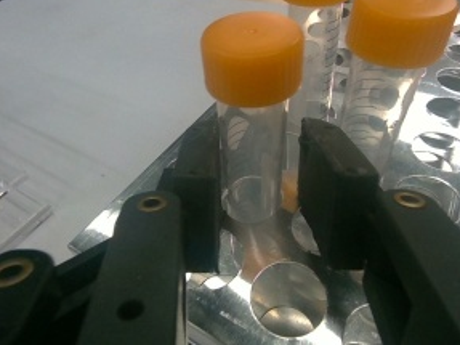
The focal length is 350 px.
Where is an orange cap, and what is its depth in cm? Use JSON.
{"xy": [404, 12], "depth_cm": 6.9}
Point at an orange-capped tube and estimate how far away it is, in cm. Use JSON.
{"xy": [254, 40], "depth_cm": 6.3}
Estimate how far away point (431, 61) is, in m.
0.074
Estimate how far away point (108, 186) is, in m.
0.216
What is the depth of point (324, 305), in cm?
8.4
